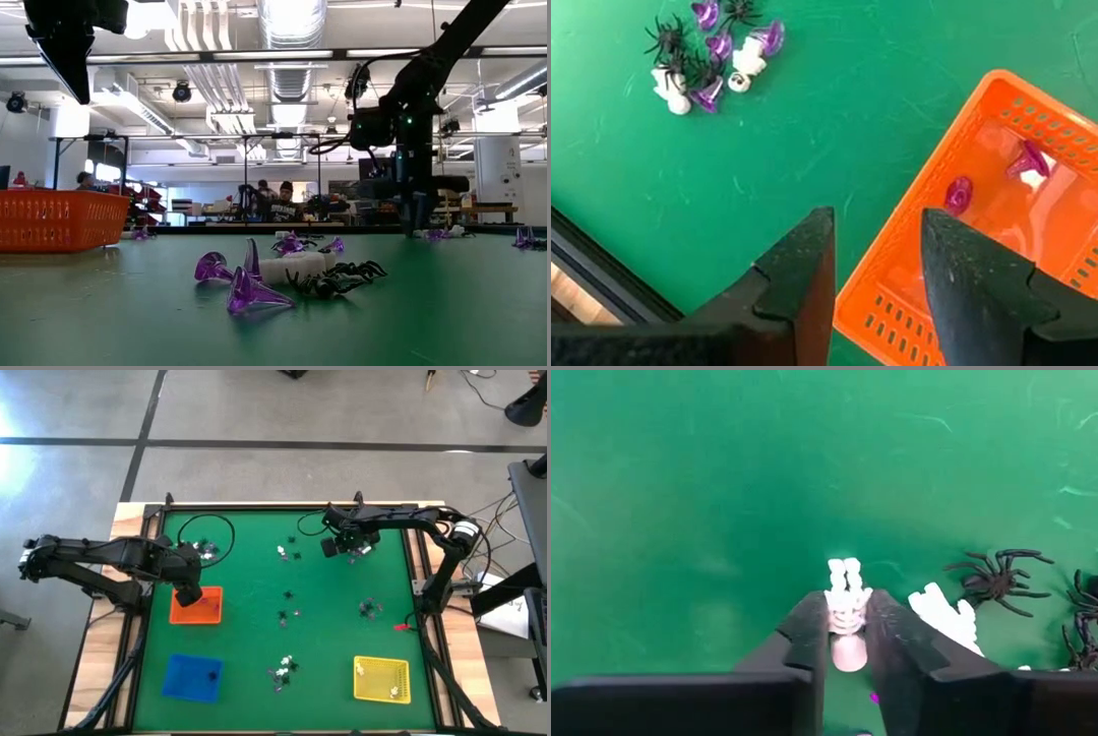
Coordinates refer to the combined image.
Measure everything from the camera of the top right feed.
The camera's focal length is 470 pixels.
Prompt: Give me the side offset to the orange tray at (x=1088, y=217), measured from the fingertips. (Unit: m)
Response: 0.132 right

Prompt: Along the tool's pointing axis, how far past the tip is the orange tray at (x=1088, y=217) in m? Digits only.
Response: 0.138

